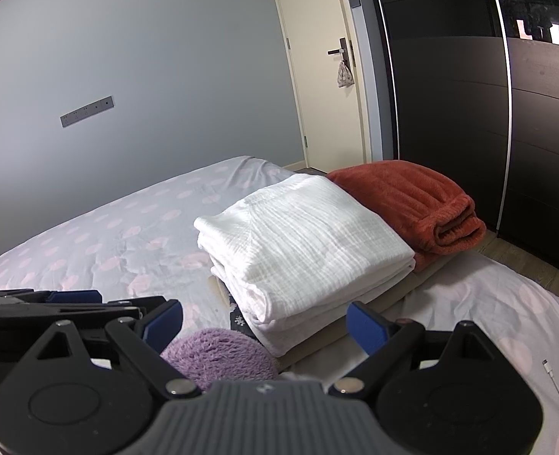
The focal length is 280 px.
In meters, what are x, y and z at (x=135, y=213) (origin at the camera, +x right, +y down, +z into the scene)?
(-0.561, -0.058, 1.023)

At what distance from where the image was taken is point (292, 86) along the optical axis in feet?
7.083

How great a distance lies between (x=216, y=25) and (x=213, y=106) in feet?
2.182

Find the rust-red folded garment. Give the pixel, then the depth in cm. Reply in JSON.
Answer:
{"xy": [408, 204], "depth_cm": 46.5}

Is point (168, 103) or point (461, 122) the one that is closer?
point (461, 122)

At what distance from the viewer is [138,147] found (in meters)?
1.821

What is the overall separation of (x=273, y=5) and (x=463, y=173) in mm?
1897

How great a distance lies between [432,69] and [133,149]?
1963mm

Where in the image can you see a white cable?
(555, 385)

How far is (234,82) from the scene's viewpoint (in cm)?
196.0

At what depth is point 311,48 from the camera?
1.774 metres

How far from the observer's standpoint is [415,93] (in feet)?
4.326

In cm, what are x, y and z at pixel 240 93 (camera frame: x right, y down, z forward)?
(-29.1, -102.4, 201.1)

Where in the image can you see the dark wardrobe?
(538,131)

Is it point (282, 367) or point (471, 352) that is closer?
point (471, 352)

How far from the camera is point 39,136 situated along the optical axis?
4.716 feet

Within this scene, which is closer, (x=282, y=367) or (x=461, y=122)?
(x=282, y=367)

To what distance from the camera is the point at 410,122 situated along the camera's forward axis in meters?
1.433

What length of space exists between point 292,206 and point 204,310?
0.815 feet

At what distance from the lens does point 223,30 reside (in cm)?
176.2
